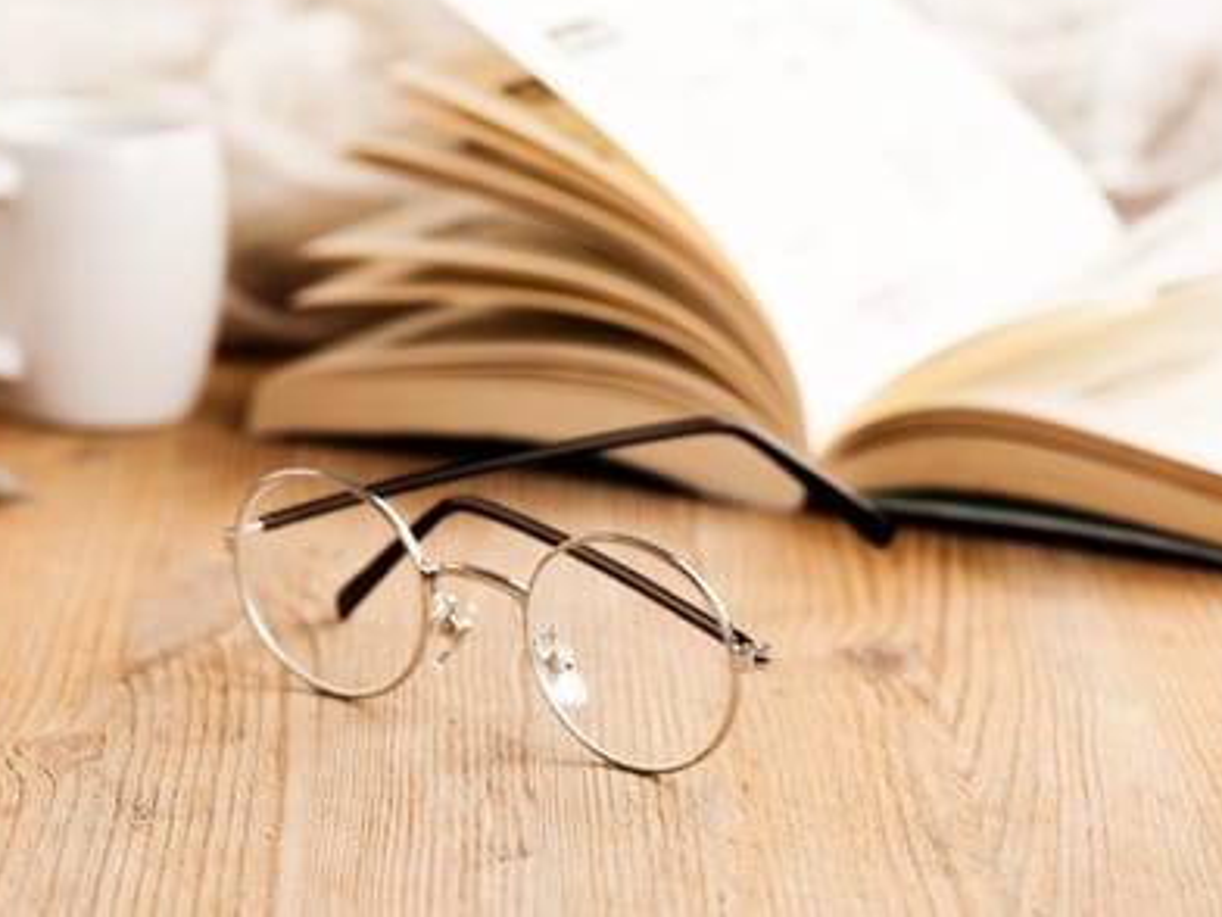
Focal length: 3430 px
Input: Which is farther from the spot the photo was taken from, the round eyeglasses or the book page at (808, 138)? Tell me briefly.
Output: The book page is deeper.
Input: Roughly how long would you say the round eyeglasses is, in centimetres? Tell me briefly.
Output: About 15.4 cm, I think.
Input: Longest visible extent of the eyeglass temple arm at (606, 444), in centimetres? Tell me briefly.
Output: I'd put the eyeglass temple arm at (606, 444) at 15.2 cm.
